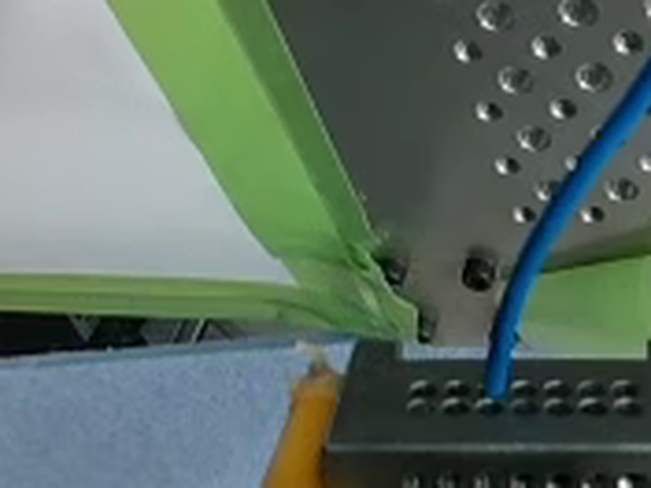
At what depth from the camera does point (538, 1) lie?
25.4cm

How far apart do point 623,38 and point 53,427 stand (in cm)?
29.7

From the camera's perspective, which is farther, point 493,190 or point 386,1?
point 493,190

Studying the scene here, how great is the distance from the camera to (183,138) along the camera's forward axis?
1.111ft

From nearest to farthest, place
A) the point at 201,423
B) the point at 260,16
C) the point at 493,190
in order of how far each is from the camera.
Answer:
1. the point at 260,16
2. the point at 493,190
3. the point at 201,423

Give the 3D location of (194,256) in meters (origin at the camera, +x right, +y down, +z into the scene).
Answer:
(-0.044, 0.004, 0.392)

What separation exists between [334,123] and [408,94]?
0.090 ft

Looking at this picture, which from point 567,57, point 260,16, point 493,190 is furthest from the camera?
point 493,190

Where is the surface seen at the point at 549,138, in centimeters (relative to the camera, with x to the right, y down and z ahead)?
(5.8, -2.8, 28.8)

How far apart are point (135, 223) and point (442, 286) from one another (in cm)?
10.6

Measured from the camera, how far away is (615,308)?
0.320 meters

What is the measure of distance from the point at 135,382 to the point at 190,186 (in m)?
0.111

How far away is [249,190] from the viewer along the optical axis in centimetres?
34.6

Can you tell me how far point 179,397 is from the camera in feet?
1.433

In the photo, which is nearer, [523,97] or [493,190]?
[523,97]

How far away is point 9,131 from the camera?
0.366 m

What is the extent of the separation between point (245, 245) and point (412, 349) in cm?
6.6

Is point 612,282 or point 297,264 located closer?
point 612,282

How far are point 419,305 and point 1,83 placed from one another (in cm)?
14.2

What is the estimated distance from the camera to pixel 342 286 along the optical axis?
1.221 ft

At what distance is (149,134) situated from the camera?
34.3 cm

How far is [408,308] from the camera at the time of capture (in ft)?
1.197

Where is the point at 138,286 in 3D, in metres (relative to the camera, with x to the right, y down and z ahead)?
(-0.067, 0.016, 0.424)
